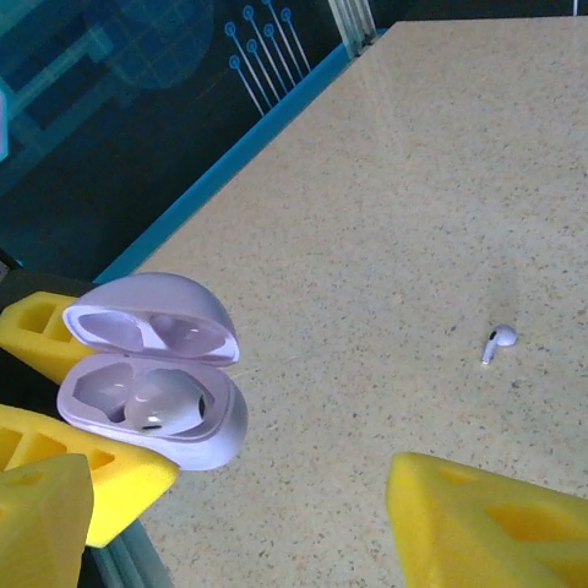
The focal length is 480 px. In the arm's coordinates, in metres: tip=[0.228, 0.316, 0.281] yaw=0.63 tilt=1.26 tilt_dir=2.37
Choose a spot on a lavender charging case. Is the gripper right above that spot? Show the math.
Lavender charging case: pixel (146, 321)
Going straight down, the gripper lands: below the image
Error right in the image ≈ -0.017 m
Error up in the image ≈ 0.036 m
Image right, in the arm's axes = (cos(yaw), sin(yaw)) = (cos(0.63), sin(0.63)) = (0.808, 0.589)
Image up, in the arm's axes = (-sin(yaw), cos(yaw)) = (-0.589, 0.808)
Move = error right * image right + error up * image up = -0.017 * (0.808, 0.589) + 0.036 * (-0.589, 0.808) = (-0.035, 0.019) m
Target = tip + move = (0.228, 0.316) + (-0.035, 0.019) = (0.193, 0.335) m
Length of the move = sqrt((-0.035)^2 + 0.019^2) = 0.040 m
Lined up (within 0.02 m)? 0.040 >= 0.02, so no
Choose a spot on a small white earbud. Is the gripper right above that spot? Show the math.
Small white earbud: pixel (505, 336)
Going straight down, the gripper lands: below the image
Error right in the image ≈ 0.091 m
Error up in the image ≈ 0.181 m
Image right, in the arm's axes = (cos(yaw), sin(yaw)) = (cos(0.63), sin(0.63)) = (0.808, 0.589)
Image up, in the arm's axes = (-sin(yaw), cos(yaw)) = (-0.589, 0.808)
Move = error right * image right + error up * image up = 0.091 * (0.808, 0.589) + 0.181 * (-0.589, 0.808) = (-0.033, 0.200) m
Target = tip + move = (0.228, 0.316) + (-0.033, 0.200) = (0.195, 0.516) m
Length of the move = sqrt((-0.033)^2 + 0.200^2) = 0.203 m
Lined up (within 0.02 m)? 0.203 >= 0.02, so no
